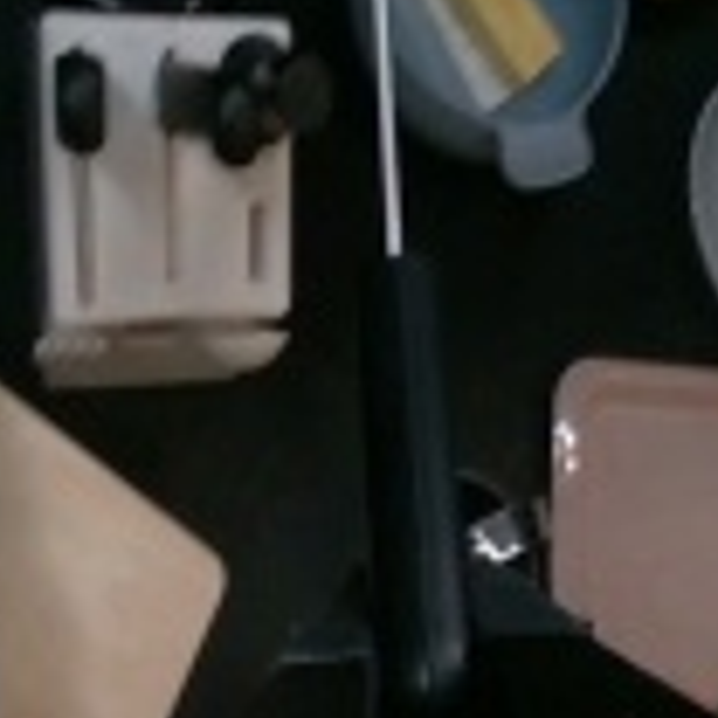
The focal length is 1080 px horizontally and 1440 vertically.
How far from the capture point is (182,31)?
30.8 centimetres

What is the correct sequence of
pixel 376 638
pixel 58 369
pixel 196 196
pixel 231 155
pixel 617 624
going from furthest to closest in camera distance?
pixel 617 624 → pixel 58 369 → pixel 196 196 → pixel 231 155 → pixel 376 638

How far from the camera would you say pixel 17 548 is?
28.1 centimetres

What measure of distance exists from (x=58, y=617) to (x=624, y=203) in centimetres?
32.0

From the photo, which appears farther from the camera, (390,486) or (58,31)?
(58,31)

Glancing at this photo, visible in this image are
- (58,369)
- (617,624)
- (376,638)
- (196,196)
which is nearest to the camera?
(376,638)

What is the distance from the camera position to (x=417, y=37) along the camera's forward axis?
47.0cm

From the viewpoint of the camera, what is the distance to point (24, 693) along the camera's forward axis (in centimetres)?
27.2

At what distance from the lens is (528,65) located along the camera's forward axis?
0.465m

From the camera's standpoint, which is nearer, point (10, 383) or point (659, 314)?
point (10, 383)

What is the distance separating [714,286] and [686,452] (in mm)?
66

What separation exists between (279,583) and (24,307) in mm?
126

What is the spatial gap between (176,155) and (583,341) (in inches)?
9.06

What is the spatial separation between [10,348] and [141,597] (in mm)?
151

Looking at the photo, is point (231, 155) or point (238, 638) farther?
point (238, 638)

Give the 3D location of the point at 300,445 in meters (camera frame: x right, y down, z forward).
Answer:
(-0.023, 0.026, 0.430)

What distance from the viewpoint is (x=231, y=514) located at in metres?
0.414

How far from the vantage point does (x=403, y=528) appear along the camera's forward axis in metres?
0.120

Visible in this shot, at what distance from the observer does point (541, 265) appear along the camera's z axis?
1.584ft

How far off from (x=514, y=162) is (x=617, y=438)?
0.344ft

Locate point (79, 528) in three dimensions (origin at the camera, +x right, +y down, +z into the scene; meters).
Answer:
(-0.075, 0.034, 0.287)

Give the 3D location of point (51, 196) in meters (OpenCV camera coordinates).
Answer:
(-0.085, -0.033, 0.302)

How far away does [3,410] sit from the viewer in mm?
290
